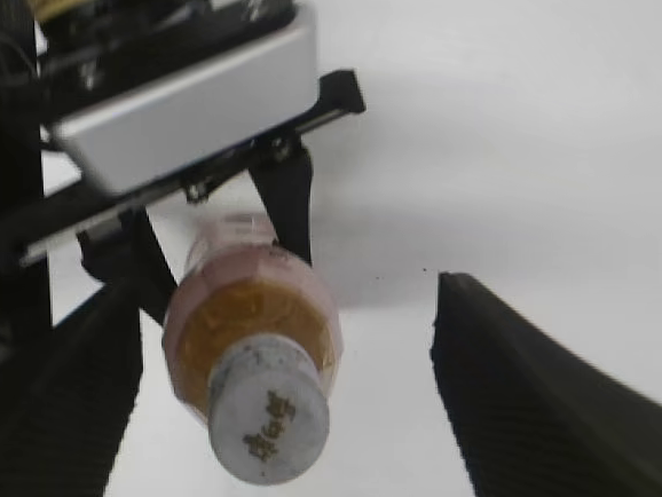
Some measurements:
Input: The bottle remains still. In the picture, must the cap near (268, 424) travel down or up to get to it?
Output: Up
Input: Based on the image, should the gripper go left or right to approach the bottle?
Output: Left
